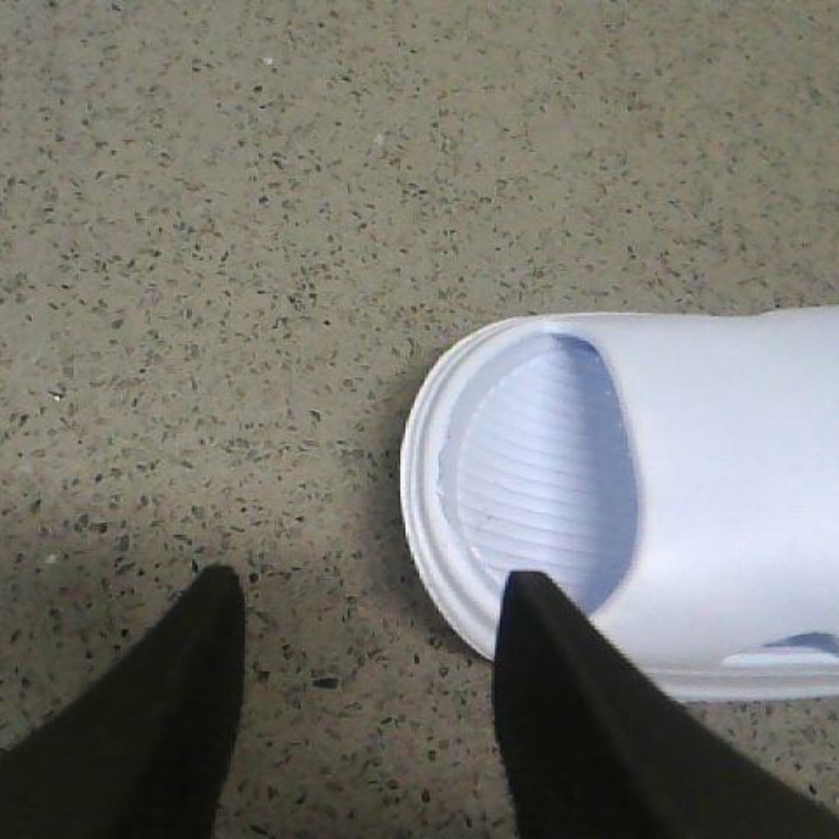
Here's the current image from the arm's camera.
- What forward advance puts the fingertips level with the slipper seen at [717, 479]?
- About 0.069 m, forward only.
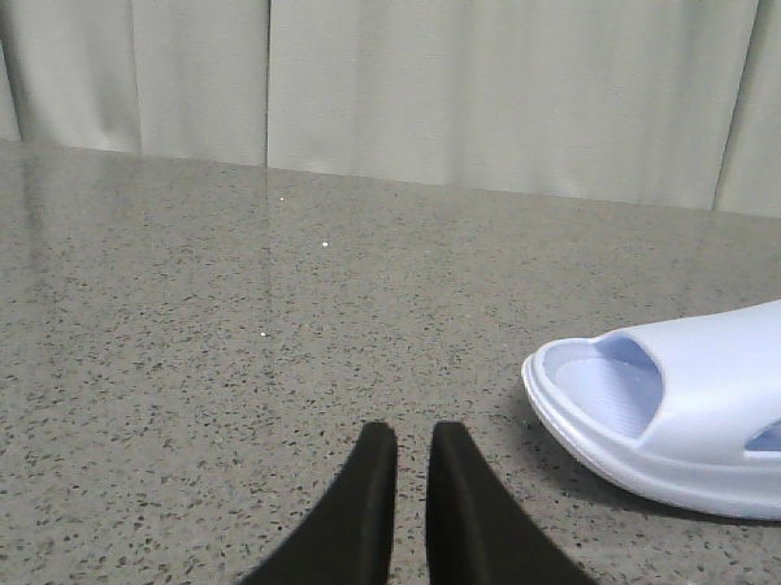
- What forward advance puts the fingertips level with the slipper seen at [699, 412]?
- About 0.099 m, forward only.
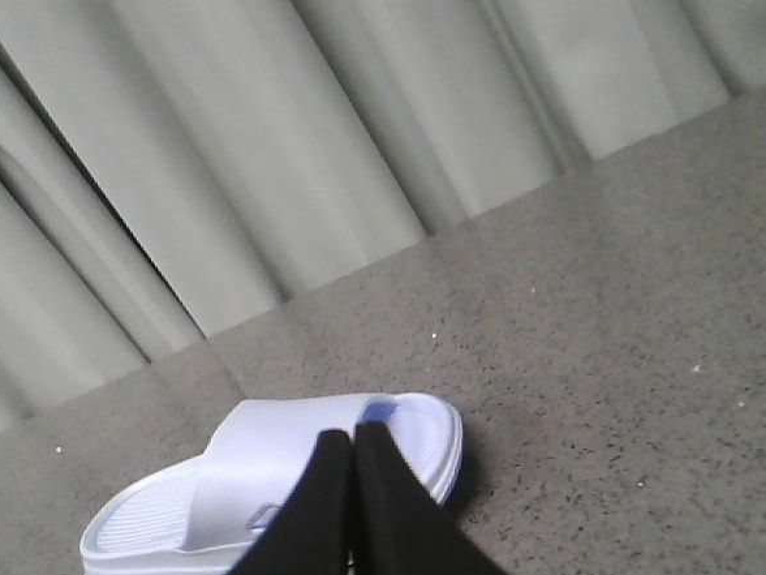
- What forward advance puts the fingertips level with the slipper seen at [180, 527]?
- About 0.174 m, forward only.
